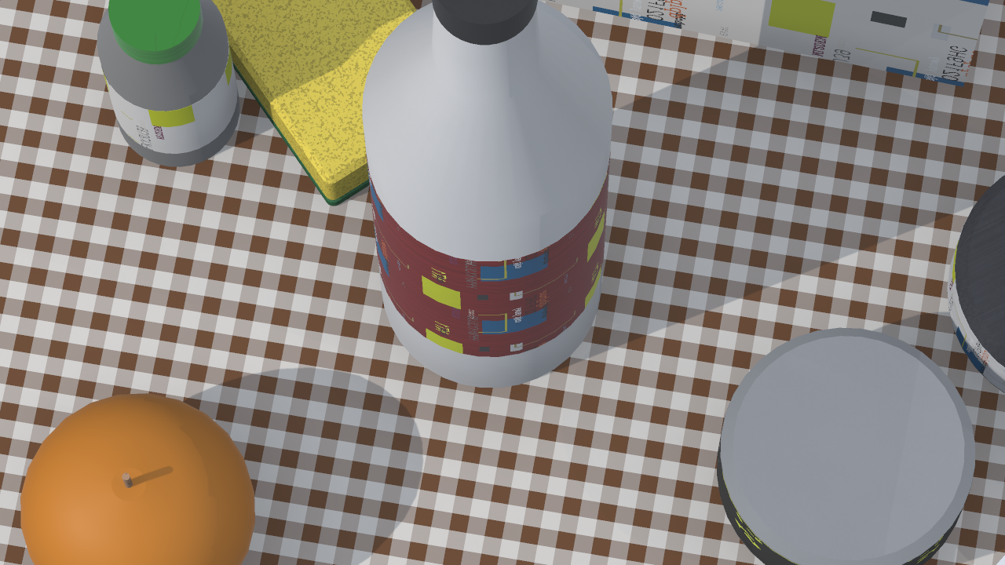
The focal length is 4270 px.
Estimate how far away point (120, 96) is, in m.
1.427
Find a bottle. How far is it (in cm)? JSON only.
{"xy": [489, 186], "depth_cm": 126.7}
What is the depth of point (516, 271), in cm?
132.9
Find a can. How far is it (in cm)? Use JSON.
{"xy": [845, 453], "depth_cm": 141.7}
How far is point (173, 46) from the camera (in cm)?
138.8
